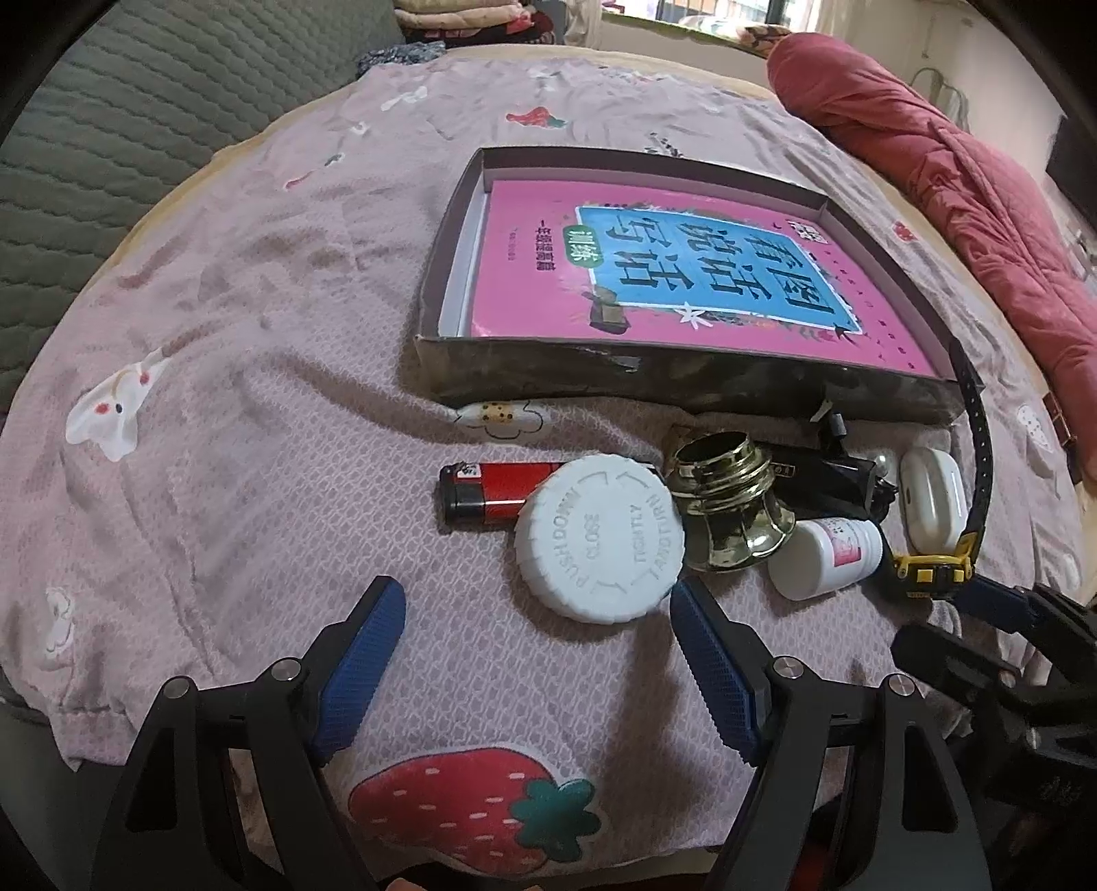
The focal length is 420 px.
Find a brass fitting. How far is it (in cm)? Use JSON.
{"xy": [727, 507], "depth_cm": 11.7}
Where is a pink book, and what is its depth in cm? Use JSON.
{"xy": [672, 274], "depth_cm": 20.3}
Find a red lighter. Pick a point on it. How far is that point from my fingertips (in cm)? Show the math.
Where the fingertips would meet: at (540, 580), depth ~ 13.1 cm
Red lighter: at (493, 490), depth ~ 13.2 cm
Forward = object depth - fingertip depth = 13.2 - 13.1 = 0.1 cm
Right of the fingertips ~ -1.5 cm
Down from the fingertips ~ -2.8 cm
Total distance = sqrt(forward**2 + right**2 + down**2) = sqrt(0.1**2 + (-1.5)**2 + (-2.8)**2) = 3.2 cm
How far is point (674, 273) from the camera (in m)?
0.203
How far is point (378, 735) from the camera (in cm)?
10.1
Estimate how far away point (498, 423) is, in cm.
14.8
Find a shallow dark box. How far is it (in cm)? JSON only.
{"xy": [548, 373], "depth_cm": 14.3}
